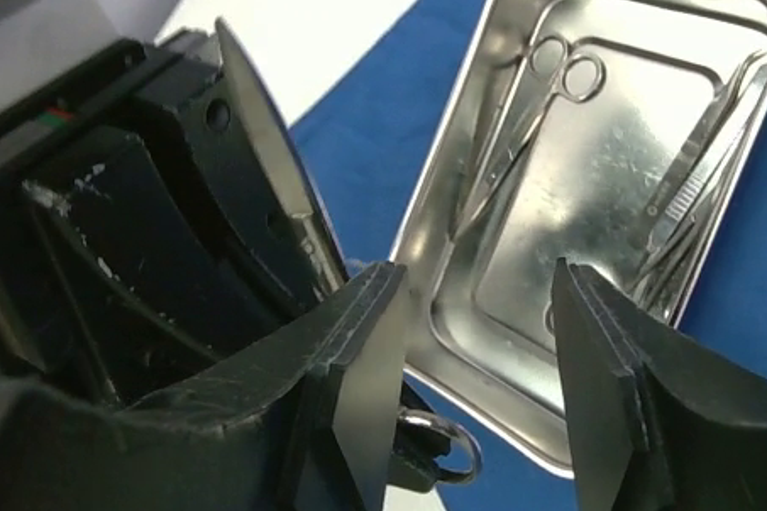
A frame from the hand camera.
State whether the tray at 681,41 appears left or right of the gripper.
Right.
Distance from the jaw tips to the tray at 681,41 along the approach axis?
About 19.7 cm, forward only.
